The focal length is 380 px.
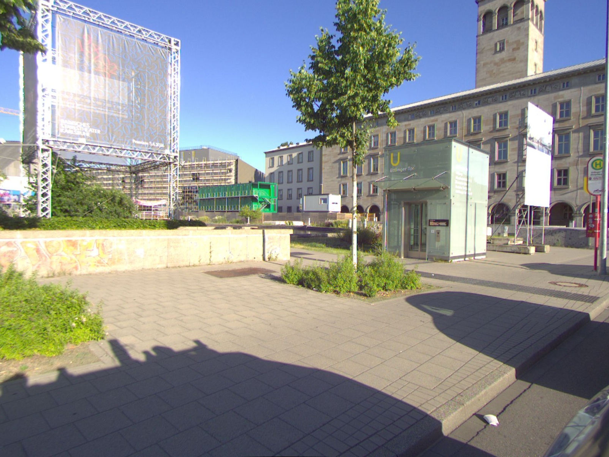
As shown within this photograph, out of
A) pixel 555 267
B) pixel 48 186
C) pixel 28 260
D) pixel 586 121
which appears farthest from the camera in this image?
pixel 586 121

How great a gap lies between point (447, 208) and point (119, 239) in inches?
419

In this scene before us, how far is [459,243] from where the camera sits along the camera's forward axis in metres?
14.0

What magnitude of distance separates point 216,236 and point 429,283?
18.3ft

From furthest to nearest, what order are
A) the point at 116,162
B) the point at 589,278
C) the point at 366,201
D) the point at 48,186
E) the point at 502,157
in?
the point at 366,201
the point at 502,157
the point at 116,162
the point at 48,186
the point at 589,278

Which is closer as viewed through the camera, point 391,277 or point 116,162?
point 391,277

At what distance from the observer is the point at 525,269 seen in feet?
37.9

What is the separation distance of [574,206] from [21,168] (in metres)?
65.3

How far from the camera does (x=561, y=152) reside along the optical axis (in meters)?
49.3

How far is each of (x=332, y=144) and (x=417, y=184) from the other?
6.66 meters

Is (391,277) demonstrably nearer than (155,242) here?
Yes

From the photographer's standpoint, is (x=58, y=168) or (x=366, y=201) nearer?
(x=58, y=168)

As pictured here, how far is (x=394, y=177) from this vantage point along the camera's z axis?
15.1 meters

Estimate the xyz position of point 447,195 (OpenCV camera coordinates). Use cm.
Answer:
(506, -112, 1361)

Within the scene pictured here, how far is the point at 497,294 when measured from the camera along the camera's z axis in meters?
7.66

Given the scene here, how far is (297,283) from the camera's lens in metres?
7.76

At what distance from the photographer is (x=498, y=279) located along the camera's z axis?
9.24 metres

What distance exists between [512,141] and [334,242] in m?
45.6

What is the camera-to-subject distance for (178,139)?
16.4m

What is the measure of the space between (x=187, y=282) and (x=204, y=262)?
2.64 metres

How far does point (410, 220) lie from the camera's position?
1509 cm

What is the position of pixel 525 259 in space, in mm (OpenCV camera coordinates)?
(8513, 1133, 15006)

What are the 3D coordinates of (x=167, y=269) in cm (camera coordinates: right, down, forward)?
(-324, 94, 878)
